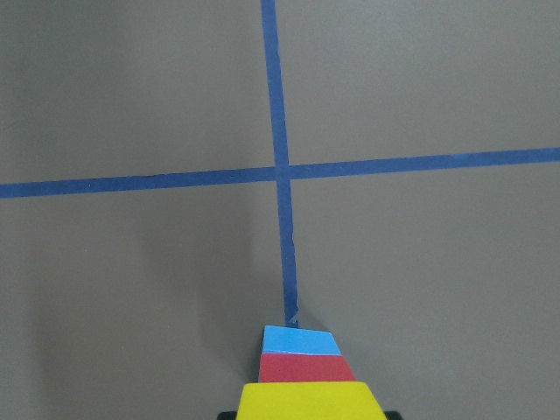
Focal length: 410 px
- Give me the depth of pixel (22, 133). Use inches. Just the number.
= 11.3
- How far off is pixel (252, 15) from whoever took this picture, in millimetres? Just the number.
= 287
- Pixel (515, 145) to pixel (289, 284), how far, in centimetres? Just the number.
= 19.1
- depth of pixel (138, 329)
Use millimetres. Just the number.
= 291
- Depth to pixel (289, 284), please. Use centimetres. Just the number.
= 29.1
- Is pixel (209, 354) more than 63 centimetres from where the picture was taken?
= No
